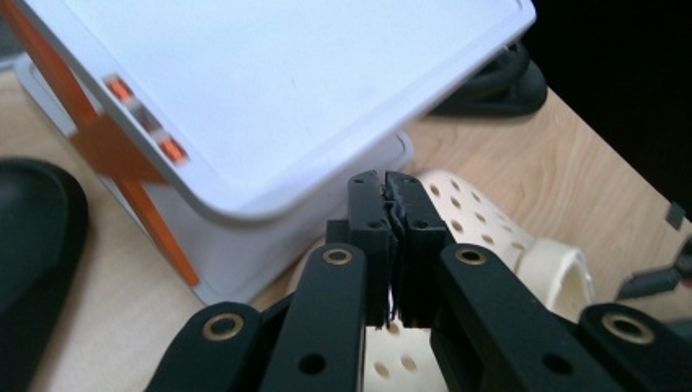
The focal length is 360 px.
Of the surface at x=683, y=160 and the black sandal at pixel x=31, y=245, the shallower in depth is the black sandal at pixel x=31, y=245.
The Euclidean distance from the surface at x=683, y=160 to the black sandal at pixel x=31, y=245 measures 78.9 cm.
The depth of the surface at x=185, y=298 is 24.3 cm.
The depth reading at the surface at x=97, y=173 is 25.9 cm.
